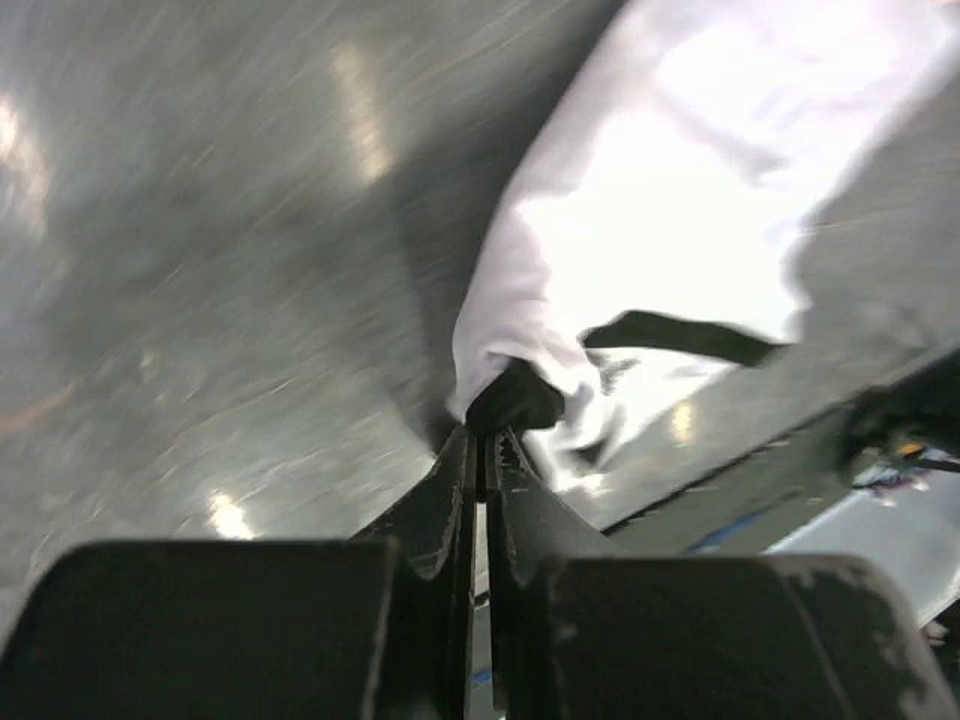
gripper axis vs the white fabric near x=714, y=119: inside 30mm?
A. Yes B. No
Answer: B. No
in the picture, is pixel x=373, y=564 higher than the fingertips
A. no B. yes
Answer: A. no
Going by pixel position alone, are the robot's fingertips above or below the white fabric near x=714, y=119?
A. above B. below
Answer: B. below
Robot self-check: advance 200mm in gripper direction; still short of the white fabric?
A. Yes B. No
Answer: B. No
